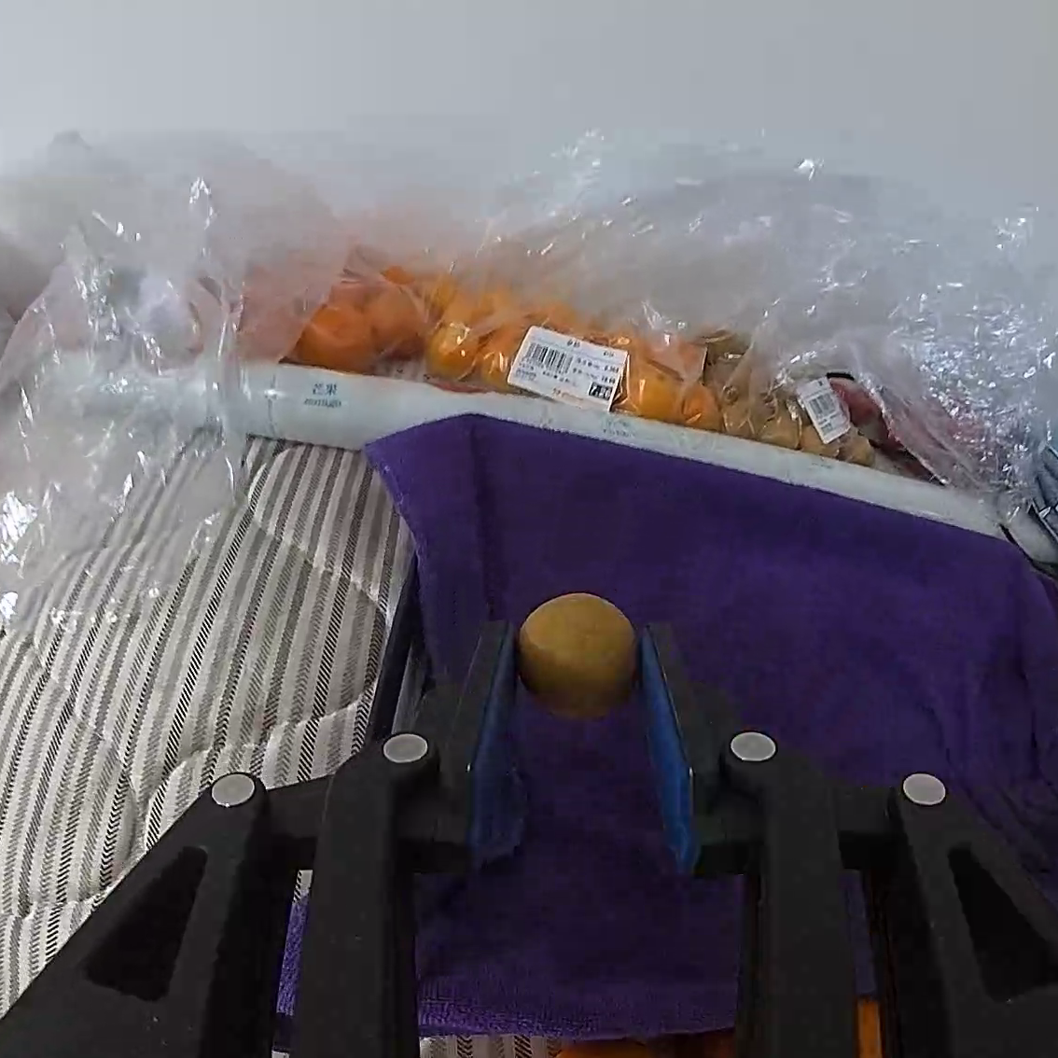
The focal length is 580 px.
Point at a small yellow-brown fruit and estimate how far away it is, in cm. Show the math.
Pixel: (577, 643)
Opposite edges: (577, 593), (577, 717)
Apparent span = 717 - 593 = 124 px
Real span: about 2.6 cm
Depth = focal length * real span / apparent span = 580 * 2.6 / 124 = 12.2 cm
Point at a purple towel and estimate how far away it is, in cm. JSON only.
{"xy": [888, 643], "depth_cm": 22.8}
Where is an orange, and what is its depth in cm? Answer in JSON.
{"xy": [339, 335], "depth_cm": 27.0}
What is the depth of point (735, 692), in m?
0.199
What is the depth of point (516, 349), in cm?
30.2
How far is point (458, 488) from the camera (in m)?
0.202
